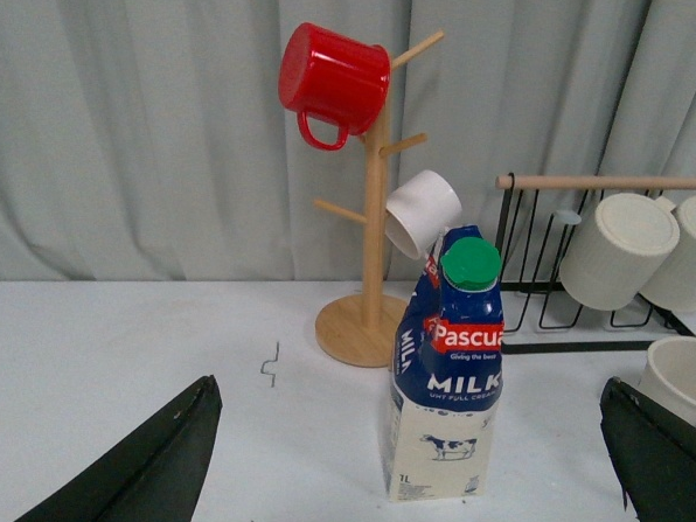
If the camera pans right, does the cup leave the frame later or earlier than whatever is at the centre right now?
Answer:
Later
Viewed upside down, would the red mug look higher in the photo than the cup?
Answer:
No
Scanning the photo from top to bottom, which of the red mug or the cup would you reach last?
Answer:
The cup
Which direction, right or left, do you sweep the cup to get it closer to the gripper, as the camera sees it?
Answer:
Left
